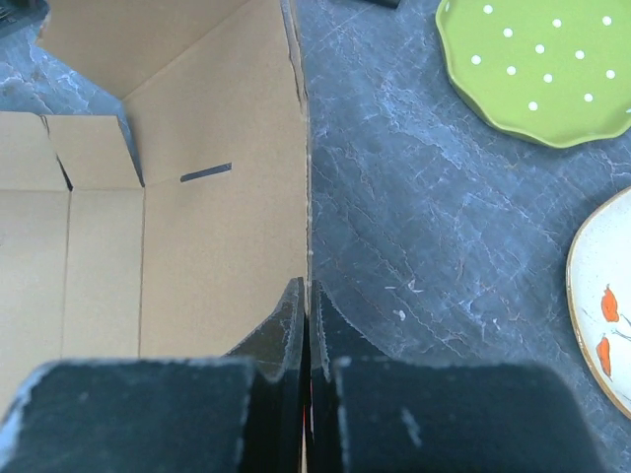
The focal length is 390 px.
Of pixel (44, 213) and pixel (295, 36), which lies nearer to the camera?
pixel (295, 36)
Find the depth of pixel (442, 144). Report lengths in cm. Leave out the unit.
32
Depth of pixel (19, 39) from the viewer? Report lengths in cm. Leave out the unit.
32
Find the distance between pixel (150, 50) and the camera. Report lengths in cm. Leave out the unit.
23
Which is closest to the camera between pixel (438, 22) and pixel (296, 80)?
pixel (296, 80)
